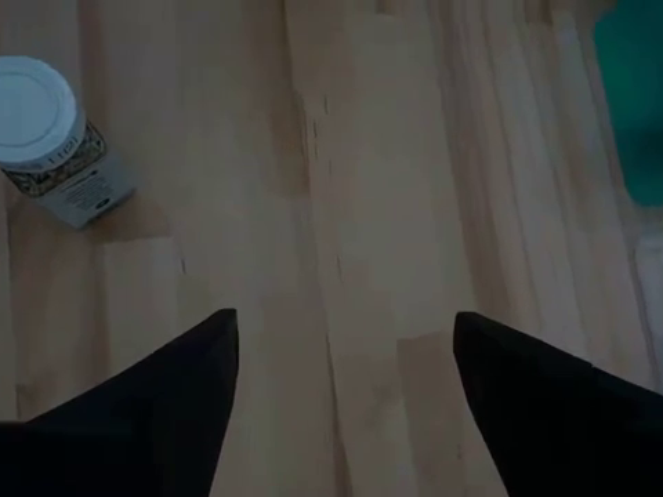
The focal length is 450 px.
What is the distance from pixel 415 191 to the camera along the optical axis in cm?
32.9

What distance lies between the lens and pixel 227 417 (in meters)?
0.093

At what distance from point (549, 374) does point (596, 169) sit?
0.363m

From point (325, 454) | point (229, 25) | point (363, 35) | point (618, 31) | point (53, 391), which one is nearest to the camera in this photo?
point (53, 391)

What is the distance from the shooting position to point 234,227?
289mm

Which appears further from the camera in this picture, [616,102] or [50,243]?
[616,102]

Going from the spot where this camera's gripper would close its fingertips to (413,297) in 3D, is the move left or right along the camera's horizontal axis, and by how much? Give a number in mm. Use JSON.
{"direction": "right", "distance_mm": 51}

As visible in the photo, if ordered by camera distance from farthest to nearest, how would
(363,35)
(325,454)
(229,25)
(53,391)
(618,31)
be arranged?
1. (618,31)
2. (363,35)
3. (229,25)
4. (325,454)
5. (53,391)

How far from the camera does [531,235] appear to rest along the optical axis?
350mm

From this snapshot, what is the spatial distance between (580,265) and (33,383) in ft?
1.260

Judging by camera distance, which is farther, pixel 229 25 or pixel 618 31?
pixel 618 31

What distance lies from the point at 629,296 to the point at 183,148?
356mm

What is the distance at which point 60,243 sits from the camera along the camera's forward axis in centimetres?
26.0

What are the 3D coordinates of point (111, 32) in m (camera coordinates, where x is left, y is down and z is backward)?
(0.145, -0.142, -0.288)

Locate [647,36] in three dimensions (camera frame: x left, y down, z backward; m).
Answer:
(-0.241, -0.162, -0.354)

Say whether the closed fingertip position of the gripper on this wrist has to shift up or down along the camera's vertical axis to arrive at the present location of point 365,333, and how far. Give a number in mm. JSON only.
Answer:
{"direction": "down", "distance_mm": 38}

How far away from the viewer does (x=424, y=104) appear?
1.124ft

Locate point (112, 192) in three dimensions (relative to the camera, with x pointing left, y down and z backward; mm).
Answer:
(124, -32, -248)

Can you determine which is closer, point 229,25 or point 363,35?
point 229,25

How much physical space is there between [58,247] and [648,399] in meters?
0.285

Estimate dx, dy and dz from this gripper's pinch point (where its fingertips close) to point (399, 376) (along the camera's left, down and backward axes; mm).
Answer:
(-40, 67, -194)

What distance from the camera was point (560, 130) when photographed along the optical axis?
0.373 m

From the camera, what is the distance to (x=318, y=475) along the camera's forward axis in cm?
27.9

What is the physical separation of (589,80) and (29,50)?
425 mm

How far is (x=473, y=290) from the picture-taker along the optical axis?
0.329 m

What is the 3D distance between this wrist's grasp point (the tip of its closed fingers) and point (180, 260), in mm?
196

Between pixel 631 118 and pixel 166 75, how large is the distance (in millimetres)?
360
